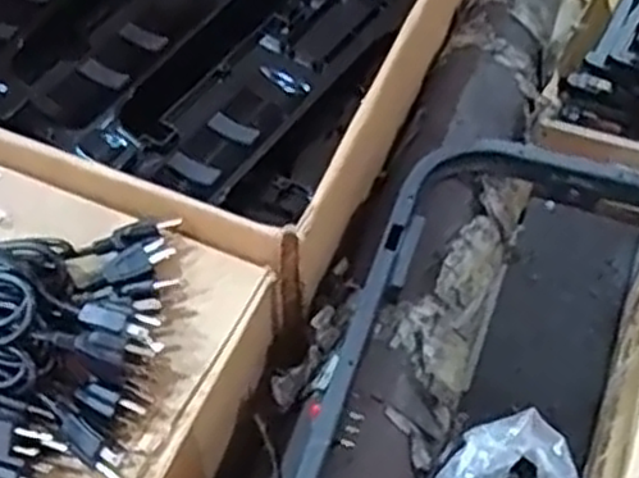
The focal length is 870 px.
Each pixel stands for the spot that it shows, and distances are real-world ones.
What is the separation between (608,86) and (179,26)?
3.808ft

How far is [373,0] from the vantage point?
1.046 m

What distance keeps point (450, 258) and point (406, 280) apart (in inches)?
1.56

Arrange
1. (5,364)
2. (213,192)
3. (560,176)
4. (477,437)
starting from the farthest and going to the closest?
(213,192)
(560,176)
(477,437)
(5,364)

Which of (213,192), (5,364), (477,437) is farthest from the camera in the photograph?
(213,192)

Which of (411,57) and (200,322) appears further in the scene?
(411,57)

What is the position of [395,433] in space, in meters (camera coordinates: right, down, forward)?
(0.058, 0.150, 0.673)

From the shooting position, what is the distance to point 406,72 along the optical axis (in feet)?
2.669

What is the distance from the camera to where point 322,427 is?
62.6 cm

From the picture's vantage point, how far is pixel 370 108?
0.739 m

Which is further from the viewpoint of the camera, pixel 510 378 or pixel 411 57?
pixel 510 378

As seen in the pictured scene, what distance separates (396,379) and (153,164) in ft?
1.156

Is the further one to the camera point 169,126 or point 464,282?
point 169,126

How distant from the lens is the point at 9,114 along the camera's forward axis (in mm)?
841

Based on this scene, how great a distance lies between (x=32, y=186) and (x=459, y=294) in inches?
14.38

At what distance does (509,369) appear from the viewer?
3.062 ft

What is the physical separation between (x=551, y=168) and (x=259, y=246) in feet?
0.866

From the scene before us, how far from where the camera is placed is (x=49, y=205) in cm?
70.7

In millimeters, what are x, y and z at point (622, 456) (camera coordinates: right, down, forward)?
(226, 163, 668)

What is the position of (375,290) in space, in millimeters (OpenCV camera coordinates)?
(43, 40, 682)

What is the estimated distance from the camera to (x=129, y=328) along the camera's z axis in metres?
0.595

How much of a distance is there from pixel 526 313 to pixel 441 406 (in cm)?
30.0

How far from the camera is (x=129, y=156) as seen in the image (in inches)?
33.83
